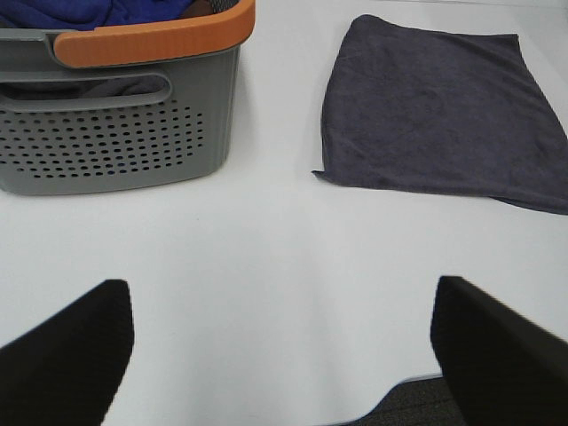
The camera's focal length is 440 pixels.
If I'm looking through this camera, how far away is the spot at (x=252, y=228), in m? Approximately 0.44 metres.
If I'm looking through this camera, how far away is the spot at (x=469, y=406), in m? Approximately 0.10 metres.
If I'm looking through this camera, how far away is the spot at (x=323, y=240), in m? Approximately 0.44 metres.
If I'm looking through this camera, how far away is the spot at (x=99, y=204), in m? Approximately 0.43 metres.
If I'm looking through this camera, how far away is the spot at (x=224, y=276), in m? Approximately 0.40 metres.
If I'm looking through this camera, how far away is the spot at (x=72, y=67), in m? Approximately 0.29 metres.
